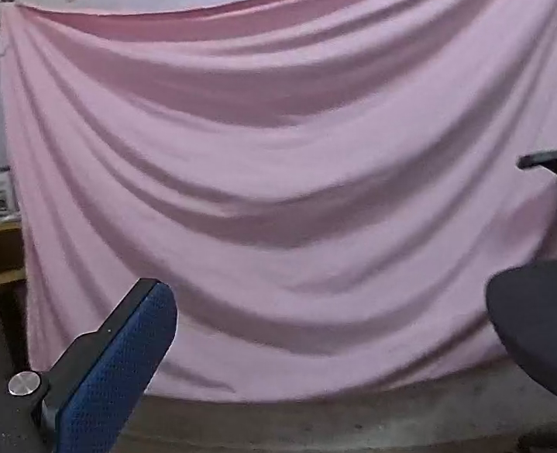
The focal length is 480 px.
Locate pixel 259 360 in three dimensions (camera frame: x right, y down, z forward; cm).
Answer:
(-5.4, 31.9, 111.1)

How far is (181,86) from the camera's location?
111.2cm

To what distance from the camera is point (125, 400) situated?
0.095 m

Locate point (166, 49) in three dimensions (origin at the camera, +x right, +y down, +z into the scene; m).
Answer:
(-0.291, -0.425, 1.110)

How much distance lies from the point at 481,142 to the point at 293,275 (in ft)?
1.676

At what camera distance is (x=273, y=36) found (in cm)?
103.8

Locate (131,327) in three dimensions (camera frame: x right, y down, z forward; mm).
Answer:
(-33, 23, 100)

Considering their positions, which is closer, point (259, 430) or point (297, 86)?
point (297, 86)

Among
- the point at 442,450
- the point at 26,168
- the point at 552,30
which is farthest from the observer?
the point at 26,168

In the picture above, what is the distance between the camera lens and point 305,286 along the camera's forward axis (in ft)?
3.501

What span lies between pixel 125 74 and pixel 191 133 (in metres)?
0.249

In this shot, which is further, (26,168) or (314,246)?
(26,168)

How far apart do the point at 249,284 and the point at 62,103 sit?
705 millimetres

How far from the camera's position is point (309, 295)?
3.492 ft

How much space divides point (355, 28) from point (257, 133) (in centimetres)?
33.1

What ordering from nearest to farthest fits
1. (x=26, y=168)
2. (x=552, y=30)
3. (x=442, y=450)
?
(x=552, y=30), (x=442, y=450), (x=26, y=168)

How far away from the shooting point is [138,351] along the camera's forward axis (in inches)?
3.99

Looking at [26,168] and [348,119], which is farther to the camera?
[26,168]

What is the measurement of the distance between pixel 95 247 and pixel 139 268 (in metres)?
0.139

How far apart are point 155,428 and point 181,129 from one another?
0.893m

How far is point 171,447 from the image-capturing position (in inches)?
51.92

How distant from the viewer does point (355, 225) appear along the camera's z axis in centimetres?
103.6

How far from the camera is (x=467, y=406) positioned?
107.4 centimetres
